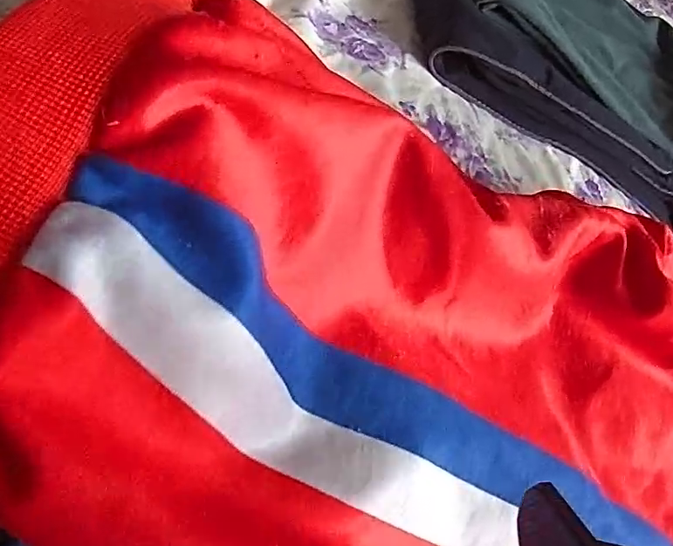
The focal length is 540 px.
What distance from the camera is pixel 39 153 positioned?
83 mm

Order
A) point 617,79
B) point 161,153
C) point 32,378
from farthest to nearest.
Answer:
1. point 617,79
2. point 161,153
3. point 32,378

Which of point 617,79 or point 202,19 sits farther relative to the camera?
point 617,79

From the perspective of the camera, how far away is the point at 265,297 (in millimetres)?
105

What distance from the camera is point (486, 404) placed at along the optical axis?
0.147 metres

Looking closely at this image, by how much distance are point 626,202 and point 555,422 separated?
0.197m

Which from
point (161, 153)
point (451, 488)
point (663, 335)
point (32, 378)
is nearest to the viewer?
point (32, 378)

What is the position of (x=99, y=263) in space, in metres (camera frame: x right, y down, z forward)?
(-0.038, -0.002, 0.080)

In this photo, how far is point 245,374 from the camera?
0.312 ft

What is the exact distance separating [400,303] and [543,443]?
0.065m

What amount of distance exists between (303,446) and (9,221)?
7.1 cm

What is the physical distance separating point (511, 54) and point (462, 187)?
0.516ft

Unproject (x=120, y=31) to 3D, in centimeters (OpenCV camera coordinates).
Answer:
(-4.3, -5.1, 9.7)

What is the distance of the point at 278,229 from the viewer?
0.355 feet

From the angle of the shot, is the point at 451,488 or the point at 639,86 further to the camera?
the point at 639,86

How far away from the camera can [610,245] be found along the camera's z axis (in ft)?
0.605

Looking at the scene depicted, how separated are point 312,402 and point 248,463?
0.078 feet

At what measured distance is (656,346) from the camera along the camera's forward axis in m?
0.195

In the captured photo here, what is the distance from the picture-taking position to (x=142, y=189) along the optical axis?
8.9cm

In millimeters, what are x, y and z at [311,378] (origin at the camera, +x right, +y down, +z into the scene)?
(-6, 23, 117)

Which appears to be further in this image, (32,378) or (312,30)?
(312,30)

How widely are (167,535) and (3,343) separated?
41 millimetres

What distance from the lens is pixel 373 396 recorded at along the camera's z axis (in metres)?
0.123
